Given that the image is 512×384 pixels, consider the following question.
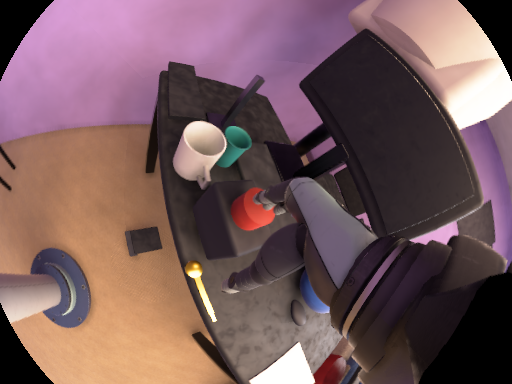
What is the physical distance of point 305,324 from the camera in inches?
16.15

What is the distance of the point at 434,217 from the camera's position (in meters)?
0.264

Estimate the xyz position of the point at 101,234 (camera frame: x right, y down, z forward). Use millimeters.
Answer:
(-930, 256, 684)

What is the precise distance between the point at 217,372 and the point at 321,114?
64.10 inches

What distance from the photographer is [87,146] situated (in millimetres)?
754

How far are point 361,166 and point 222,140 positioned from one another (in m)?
0.394

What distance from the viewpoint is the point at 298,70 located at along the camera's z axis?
1130 mm

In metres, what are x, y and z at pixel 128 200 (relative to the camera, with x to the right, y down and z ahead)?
(-0.829, 0.055, 0.873)

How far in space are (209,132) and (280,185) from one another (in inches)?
11.41

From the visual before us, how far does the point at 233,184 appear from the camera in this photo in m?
0.293

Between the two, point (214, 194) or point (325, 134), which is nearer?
point (214, 194)

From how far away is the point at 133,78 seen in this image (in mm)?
700

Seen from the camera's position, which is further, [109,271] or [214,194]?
[109,271]

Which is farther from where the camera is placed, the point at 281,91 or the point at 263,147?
the point at 281,91

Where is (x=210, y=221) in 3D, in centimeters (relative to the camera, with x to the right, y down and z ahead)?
(-8.3, 5.4, 29.4)

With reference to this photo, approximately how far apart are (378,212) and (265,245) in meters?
0.460

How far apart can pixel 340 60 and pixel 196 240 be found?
695 mm

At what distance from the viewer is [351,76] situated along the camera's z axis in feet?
1.265

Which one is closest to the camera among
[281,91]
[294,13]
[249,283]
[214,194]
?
[249,283]

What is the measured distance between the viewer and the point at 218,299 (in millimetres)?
316

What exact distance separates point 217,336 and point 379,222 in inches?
20.61

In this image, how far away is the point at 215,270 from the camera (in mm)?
343

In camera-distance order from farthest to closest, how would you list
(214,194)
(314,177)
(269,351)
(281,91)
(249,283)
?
(281,91) > (314,177) > (269,351) > (214,194) > (249,283)
